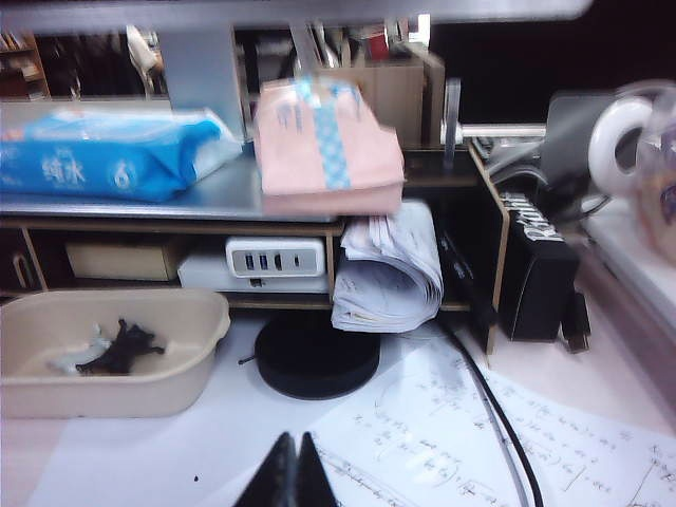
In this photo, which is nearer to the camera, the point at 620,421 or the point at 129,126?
the point at 620,421

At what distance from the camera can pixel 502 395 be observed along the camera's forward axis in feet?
1.151

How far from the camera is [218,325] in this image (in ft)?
1.155

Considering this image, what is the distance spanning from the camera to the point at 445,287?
1.346 feet

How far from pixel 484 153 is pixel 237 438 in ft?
1.459

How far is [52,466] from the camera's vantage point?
0.299 metres

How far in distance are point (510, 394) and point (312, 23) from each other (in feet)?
1.034

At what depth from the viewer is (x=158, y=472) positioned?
0.967 ft

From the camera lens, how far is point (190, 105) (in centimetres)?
49.0

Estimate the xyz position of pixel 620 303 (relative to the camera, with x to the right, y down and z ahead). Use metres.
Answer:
(0.264, 0.049, 0.461)

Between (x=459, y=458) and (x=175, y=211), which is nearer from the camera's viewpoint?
(x=459, y=458)

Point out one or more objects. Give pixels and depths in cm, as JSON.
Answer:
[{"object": "written paper sheets", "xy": [454, 433], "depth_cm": 31.8}, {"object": "tiny black creature", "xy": [126, 346], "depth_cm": 38.1}, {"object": "tiny white-striped animal", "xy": [77, 357], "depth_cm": 38.4}]

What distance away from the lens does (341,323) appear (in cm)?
35.7

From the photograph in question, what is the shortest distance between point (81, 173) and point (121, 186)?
0.116 ft

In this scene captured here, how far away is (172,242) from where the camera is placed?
16.57 inches

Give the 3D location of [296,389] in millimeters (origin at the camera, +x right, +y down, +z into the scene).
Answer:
(-35, 100, 349)

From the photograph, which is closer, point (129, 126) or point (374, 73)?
point (129, 126)

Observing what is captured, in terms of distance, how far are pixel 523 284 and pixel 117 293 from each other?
0.331 m
